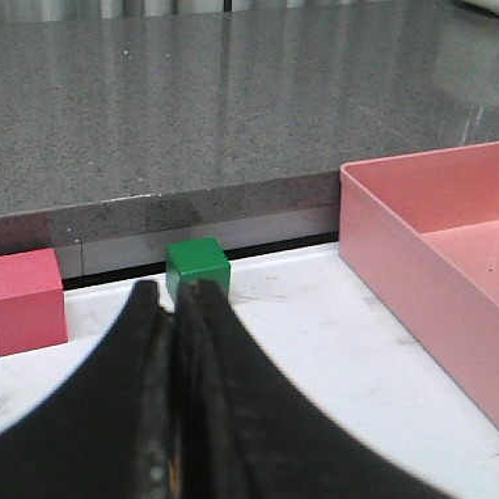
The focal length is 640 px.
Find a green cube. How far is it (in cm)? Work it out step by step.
Pixel: (197, 269)
Endpoints: (166, 273), (231, 265)
Size in the image = sqrt((231 - 166)**2 + (273 - 265)**2) = 65 px
True size ~ 6.2 cm
Distance = focal length * true size / size in the image = 640 * 6.2 / 65 = 61.0 cm
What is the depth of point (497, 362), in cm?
46.5
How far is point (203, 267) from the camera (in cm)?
57.0
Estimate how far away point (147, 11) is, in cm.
117.8
